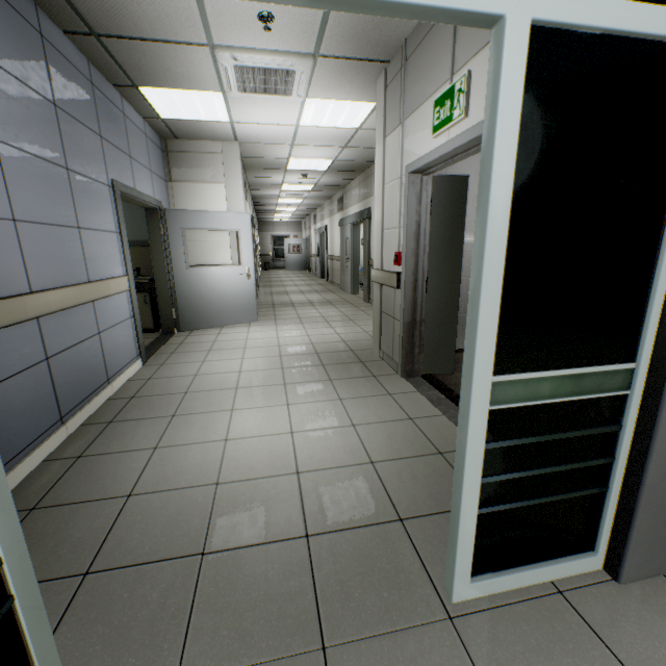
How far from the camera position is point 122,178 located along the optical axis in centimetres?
401

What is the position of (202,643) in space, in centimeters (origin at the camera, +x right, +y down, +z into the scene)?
(-48, 115, 123)

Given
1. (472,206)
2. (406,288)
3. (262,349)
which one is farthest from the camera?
(262,349)

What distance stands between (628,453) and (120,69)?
17.4 ft

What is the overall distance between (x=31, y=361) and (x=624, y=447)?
341cm

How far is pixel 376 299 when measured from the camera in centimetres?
438

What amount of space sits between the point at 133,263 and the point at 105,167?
2819 millimetres

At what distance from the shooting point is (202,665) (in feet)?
3.81

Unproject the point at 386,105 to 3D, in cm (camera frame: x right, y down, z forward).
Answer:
(59, -252, 370)

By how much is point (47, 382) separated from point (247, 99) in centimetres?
398

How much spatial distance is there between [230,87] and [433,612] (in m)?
4.98

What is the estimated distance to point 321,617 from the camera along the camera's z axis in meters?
1.31

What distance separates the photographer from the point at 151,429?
2713 mm

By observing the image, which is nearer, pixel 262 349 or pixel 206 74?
pixel 206 74

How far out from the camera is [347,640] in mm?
1229

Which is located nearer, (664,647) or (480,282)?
(480,282)

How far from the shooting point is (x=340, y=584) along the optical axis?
1437 millimetres

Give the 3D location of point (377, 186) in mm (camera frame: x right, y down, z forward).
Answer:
(541, -1789, 4074)

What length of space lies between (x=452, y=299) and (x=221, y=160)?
16.3 feet

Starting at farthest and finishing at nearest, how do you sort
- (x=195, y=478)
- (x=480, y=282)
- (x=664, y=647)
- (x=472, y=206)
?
(x=472, y=206)
(x=195, y=478)
(x=664, y=647)
(x=480, y=282)

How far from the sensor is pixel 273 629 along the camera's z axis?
127 centimetres

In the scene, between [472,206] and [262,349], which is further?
[262,349]

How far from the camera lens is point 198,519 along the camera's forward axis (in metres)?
1.79
